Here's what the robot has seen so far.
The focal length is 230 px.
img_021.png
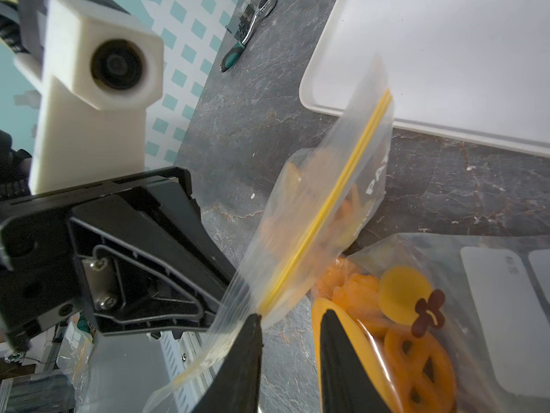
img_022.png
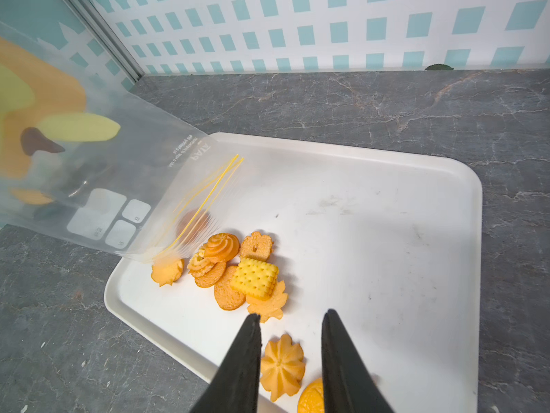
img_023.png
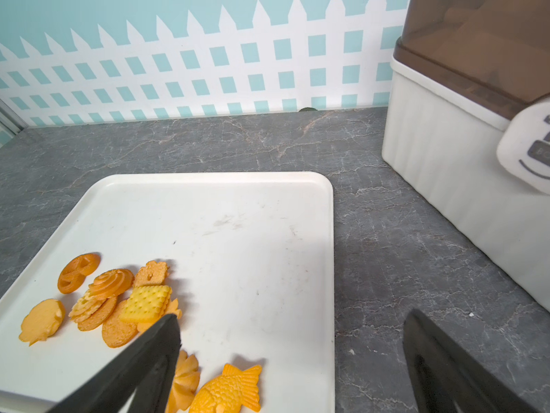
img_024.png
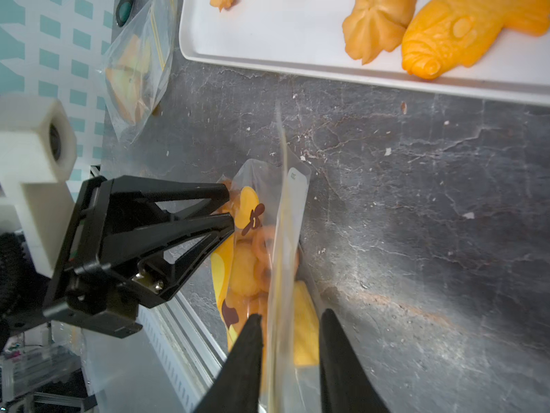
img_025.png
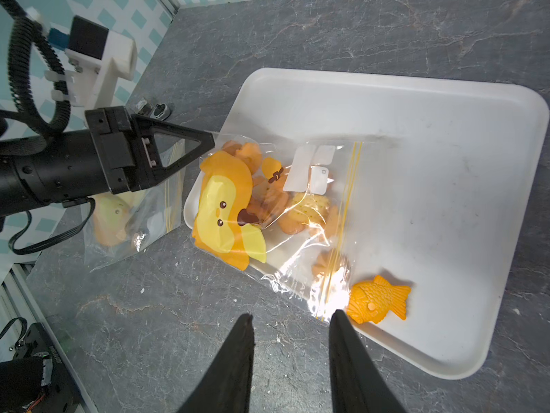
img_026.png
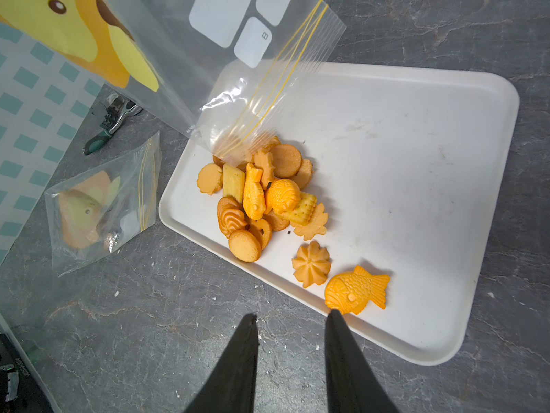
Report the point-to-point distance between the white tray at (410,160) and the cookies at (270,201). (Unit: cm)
15.9
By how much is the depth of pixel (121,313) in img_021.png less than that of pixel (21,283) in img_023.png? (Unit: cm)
18.5
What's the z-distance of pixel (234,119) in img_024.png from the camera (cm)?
24.0
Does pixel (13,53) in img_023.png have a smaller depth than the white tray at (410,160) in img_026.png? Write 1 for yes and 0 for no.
0
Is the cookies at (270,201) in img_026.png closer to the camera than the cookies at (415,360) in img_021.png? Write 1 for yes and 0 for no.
0
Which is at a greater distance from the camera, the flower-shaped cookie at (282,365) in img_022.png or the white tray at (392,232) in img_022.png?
white tray
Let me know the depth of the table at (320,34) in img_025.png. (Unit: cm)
37.0
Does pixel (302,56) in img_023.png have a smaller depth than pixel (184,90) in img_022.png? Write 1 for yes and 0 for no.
1
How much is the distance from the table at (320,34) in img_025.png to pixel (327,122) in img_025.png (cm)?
16.4
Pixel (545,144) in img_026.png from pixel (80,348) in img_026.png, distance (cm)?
60.9
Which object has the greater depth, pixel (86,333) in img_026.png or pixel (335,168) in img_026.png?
pixel (86,333) in img_026.png
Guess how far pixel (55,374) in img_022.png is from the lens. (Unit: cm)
28.5
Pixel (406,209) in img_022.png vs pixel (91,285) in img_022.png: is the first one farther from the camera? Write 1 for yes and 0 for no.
0
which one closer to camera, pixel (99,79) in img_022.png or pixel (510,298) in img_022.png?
pixel (510,298) in img_022.png
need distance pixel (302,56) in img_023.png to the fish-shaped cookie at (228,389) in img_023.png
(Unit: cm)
46.3
